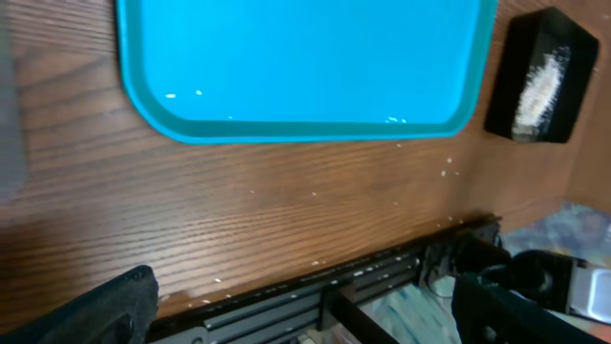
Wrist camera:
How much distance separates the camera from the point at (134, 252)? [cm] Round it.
Roughly 23cm
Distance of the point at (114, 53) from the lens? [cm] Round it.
Roughly 19cm
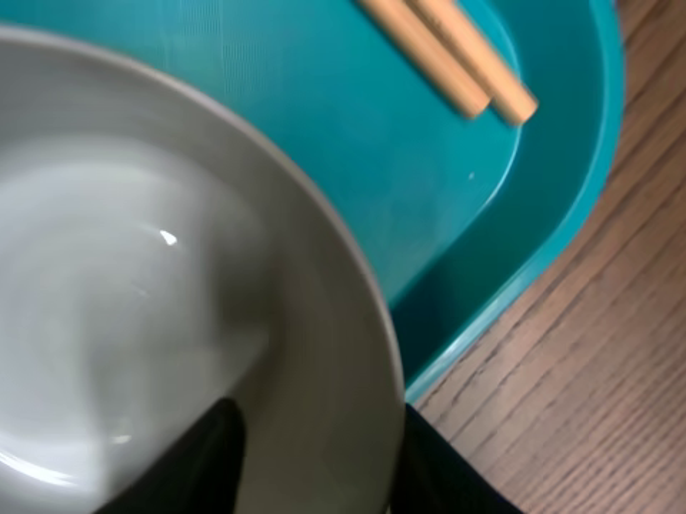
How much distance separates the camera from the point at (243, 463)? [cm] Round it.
Roughly 10cm
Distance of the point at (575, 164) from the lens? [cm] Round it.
Roughly 11cm
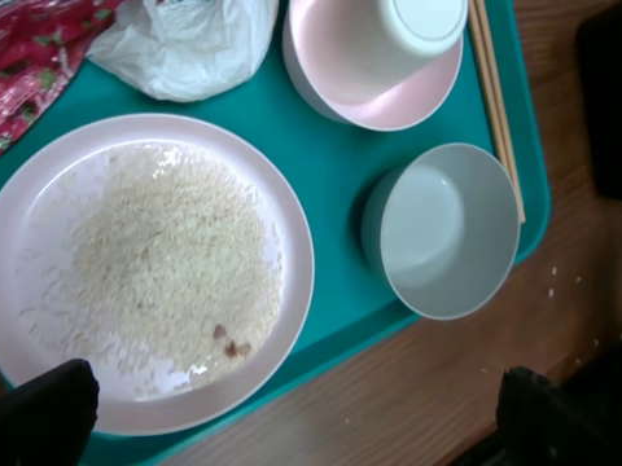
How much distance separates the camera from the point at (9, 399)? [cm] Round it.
Roughly 7cm
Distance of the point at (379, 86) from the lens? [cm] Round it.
Roughly 25cm
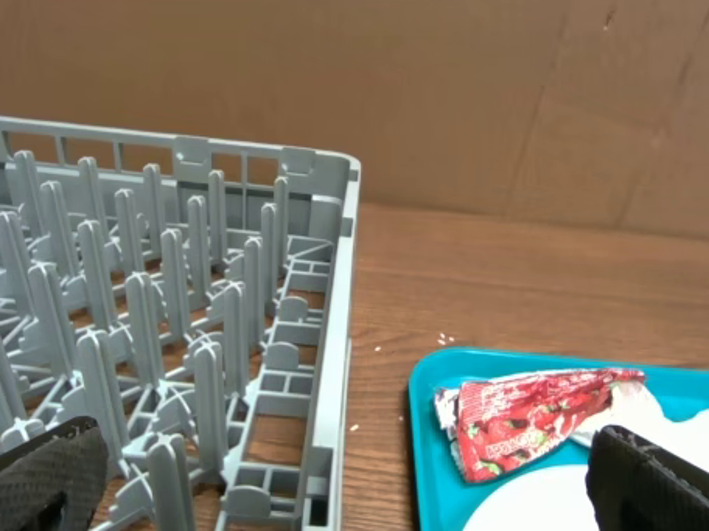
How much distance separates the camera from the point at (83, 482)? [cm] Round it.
Roughly 9cm
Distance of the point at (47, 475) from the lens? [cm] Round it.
Roughly 8cm
